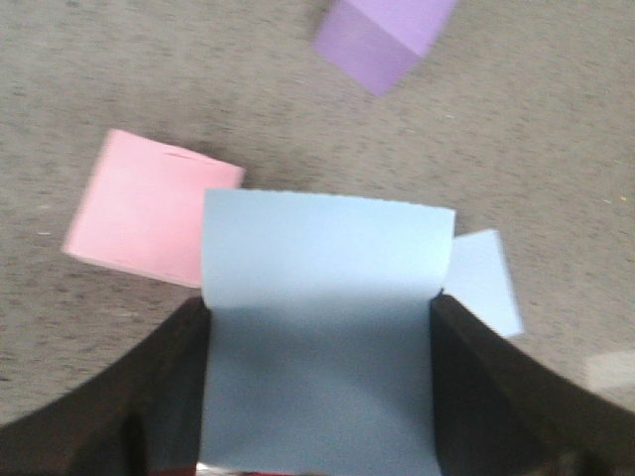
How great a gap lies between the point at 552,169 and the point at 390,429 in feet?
1.052

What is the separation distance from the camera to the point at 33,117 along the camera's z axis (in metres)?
0.271

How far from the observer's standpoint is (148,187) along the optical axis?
22.4 centimetres

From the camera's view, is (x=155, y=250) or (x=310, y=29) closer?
(x=155, y=250)

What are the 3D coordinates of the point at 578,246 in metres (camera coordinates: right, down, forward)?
(0.195, 0.023, 0.367)

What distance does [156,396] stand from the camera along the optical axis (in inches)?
3.07

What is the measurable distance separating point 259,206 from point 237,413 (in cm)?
4.6

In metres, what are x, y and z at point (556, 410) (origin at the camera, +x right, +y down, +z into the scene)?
(0.034, 0.028, 0.071)

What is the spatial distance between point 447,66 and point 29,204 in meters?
0.288

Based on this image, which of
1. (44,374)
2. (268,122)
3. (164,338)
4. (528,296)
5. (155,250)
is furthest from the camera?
(528,296)

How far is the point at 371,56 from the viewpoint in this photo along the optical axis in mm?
301

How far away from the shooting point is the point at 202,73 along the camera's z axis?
0.997ft

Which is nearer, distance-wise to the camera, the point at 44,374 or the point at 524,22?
the point at 44,374

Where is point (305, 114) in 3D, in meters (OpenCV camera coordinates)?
(-0.009, -0.067, 0.320)

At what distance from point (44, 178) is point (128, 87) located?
70 mm

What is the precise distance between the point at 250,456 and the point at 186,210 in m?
0.140

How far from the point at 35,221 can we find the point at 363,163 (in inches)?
7.73

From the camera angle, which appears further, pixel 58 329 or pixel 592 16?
pixel 592 16

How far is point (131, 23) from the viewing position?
0.297 metres

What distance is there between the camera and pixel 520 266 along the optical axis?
0.348 metres

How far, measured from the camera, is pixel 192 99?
0.982ft

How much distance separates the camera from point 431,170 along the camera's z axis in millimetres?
341

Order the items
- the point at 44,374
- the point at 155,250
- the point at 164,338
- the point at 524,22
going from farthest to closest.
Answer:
the point at 524,22 > the point at 44,374 > the point at 155,250 > the point at 164,338
